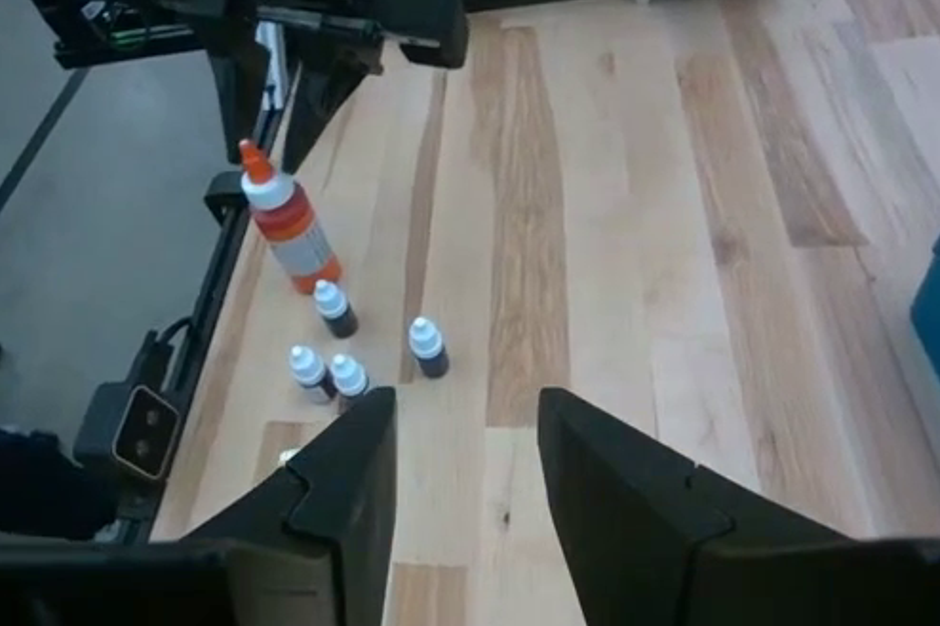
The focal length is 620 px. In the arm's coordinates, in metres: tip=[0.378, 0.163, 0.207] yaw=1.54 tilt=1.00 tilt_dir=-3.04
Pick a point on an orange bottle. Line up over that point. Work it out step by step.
Orange bottle: at (282, 212)
Where the gripper would land: (520, 617)
Offset right in the image ≈ -0.112 m
Offset up in the image ≈ 0.201 m
Image right, in the arm's axes = (cos(yaw), sin(yaw)) = (cos(1.54), sin(1.54)) = (0.031, 1.000)
Image up, in the arm's axes = (-sin(yaw), cos(yaw)) = (-1.000, 0.031)
Move = offset right * image right + offset up * image up = -0.112 * (0.031, 1.000) + 0.201 * (-1.000, 0.031) = (-0.204, -0.106) m
Target = tip + move = (0.378, 0.163) + (-0.204, -0.106) = (0.174, 0.057) m
Distance to move = sqrt((-0.204)^2 + (-0.106)^2) = 0.230 m
Already lined up (within 0.02 m)? 0.230 >= 0.02, so no
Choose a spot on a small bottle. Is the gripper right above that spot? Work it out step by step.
Small bottle: at (333, 303)
Where the gripper would land: (520, 617)
Offset right in the image ≈ -0.092 m
Offset up in the image ≈ 0.166 m
Image right, in the arm's axes = (cos(yaw), sin(yaw)) = (cos(1.54), sin(1.54)) = (0.031, 1.000)
Image up, in the arm's axes = (-sin(yaw), cos(yaw)) = (-1.000, 0.031)
Move = offset right * image right + offset up * image up = -0.092 * (0.031, 1.000) + 0.166 * (-1.000, 0.031) = (-0.169, -0.087) m
Target = tip + move = (0.378, 0.163) + (-0.169, -0.087) = (0.209, 0.076) m
Distance to move = sqrt((-0.169)^2 + (-0.087)^2) = 0.190 m
Lined up (within 0.02 m)? 0.190 >= 0.02, so no
